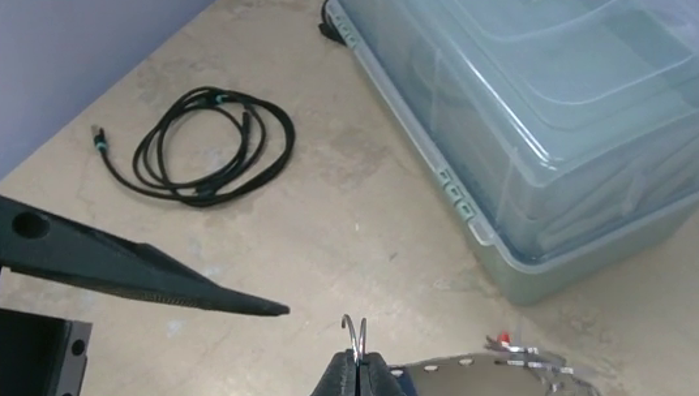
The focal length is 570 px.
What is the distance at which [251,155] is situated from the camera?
67.9 cm

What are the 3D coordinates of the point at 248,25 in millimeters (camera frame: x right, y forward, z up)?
(-142, 826, 242)

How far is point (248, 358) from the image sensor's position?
0.536m

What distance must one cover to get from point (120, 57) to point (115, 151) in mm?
170

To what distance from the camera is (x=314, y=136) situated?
0.687 m

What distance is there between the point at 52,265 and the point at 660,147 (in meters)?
0.375

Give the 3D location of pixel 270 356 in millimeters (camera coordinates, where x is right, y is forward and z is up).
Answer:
(-76, 535, -152)

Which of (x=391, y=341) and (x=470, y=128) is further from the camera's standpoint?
(x=391, y=341)

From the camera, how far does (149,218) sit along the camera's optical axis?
652 millimetres

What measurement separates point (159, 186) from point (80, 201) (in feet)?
0.335

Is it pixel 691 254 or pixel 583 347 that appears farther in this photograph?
pixel 691 254

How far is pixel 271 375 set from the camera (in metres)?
0.523

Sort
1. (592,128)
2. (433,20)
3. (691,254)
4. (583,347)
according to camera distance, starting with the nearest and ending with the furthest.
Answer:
1. (592,128)
2. (433,20)
3. (583,347)
4. (691,254)

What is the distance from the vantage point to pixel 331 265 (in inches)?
22.89

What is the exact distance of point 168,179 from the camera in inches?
26.72

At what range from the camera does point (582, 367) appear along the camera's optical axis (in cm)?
48.5

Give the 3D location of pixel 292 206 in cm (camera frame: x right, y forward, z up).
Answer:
(-6.3, 63.2, -1.0)

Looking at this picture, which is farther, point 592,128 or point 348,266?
point 348,266

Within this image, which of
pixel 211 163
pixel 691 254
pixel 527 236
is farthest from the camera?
pixel 211 163

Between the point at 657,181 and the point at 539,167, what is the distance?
11.1cm

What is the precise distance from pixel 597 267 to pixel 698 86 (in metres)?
0.196

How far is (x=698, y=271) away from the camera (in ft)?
1.709

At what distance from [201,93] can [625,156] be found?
1.735 ft
